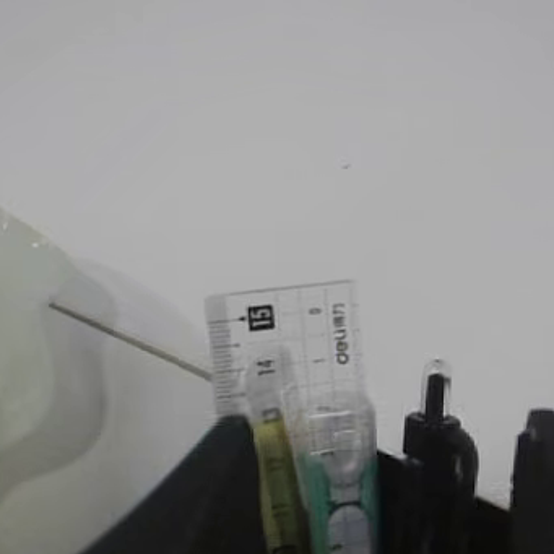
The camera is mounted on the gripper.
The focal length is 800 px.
fingertips—the black pen located at (437,455) distance, in millimeters?
Answer:
about 48 mm
